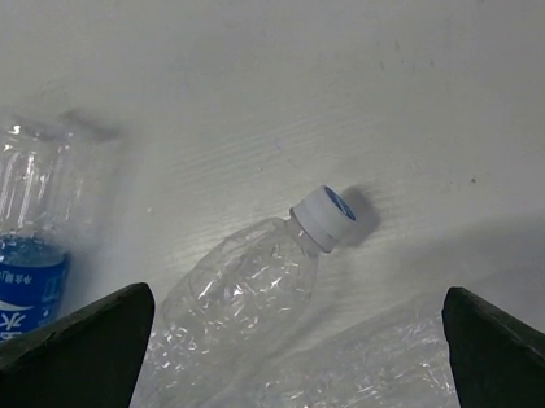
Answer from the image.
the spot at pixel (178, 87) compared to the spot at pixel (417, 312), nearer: The spot at pixel (417, 312)
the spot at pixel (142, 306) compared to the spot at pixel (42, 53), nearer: The spot at pixel (142, 306)
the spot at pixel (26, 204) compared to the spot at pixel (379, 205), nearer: The spot at pixel (379, 205)
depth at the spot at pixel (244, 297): 12.6 inches
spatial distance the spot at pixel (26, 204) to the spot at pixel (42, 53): 4.4 inches
